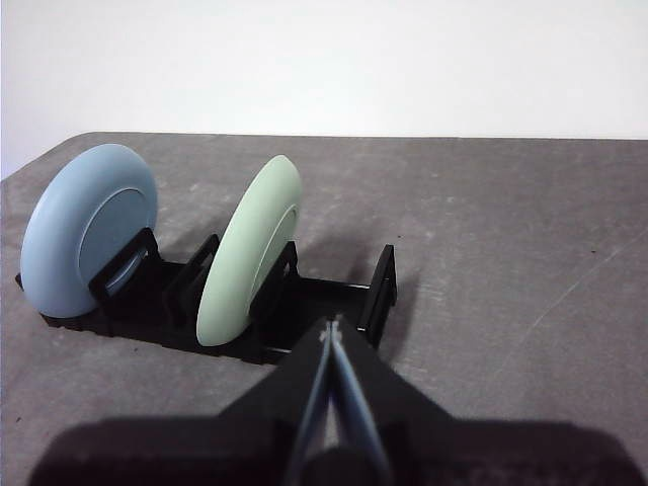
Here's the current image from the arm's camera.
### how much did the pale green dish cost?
i can't tell its price from a photo.

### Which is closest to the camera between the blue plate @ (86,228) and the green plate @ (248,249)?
the green plate

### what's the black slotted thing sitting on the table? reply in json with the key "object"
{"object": "dish rack"}

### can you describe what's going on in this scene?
a black rack sits on a dark grey surface, holding a blue dish at its left end and a pale green one near the middle. the wall behind is plain white, and dark gripper fingers poke in from the bottom of the view.

